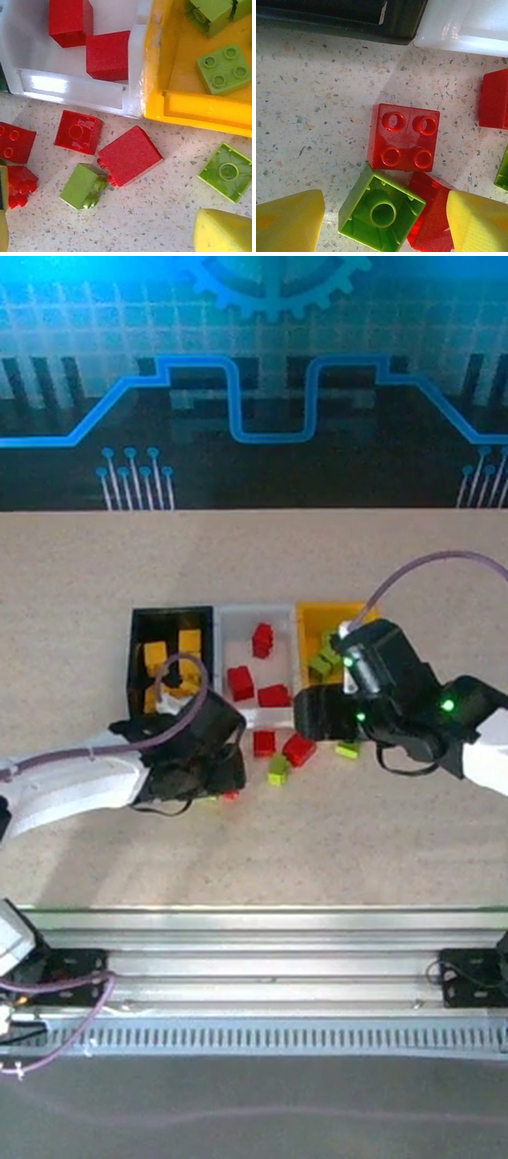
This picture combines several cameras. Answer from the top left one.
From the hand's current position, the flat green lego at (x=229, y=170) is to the right.
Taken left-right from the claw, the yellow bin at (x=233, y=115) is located 0.090 m right.
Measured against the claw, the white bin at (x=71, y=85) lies left.
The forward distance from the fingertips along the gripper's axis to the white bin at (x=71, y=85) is 0.157 m.
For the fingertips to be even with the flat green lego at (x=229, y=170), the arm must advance 0.106 m.
